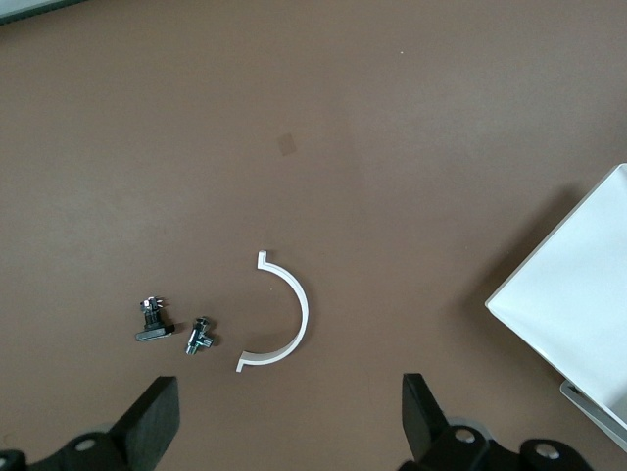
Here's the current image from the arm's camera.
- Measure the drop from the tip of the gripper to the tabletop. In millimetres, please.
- 427 millimeters
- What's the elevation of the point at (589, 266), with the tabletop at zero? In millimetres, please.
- 75 millimeters
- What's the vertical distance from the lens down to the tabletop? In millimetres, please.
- 584 millimeters
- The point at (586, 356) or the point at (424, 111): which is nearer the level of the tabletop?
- The point at (424, 111)
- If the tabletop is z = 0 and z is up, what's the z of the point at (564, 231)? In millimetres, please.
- 80 millimeters
